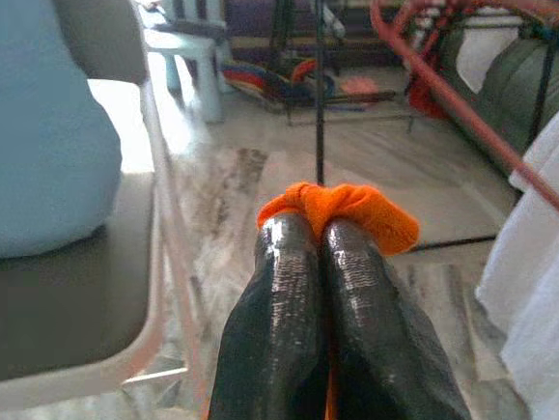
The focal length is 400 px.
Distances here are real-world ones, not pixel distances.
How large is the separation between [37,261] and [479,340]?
0.835 m

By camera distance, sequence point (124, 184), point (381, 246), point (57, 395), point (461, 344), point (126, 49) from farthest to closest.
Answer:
point (461, 344) > point (124, 184) > point (126, 49) > point (57, 395) > point (381, 246)

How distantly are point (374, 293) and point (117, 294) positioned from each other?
448 mm

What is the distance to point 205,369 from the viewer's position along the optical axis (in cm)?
78.1

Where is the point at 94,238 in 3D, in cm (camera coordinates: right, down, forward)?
(-24.3, 3.8, 51.7)

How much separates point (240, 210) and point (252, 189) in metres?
0.090

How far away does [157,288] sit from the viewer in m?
0.471

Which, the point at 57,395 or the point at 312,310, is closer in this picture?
the point at 312,310

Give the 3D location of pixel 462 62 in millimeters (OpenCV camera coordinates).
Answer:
(548, -442, 1148)

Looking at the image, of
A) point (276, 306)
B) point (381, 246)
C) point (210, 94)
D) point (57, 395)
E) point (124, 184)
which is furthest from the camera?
point (210, 94)

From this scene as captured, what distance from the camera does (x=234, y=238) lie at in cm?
102.8

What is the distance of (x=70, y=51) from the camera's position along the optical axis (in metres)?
0.476

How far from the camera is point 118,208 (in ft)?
1.836

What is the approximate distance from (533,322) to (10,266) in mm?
842

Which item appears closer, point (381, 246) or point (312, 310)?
point (312, 310)

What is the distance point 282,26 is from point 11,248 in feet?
2.943

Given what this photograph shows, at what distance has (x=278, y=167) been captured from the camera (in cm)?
124.0

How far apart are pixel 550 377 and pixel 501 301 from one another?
0.635 ft

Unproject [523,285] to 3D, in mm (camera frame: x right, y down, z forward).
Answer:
(477, 147, 748)

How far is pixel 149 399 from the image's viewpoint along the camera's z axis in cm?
73.5

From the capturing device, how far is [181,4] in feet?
4.514

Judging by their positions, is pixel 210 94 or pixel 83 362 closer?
pixel 83 362

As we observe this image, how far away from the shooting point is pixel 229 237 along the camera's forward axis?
103.0 cm
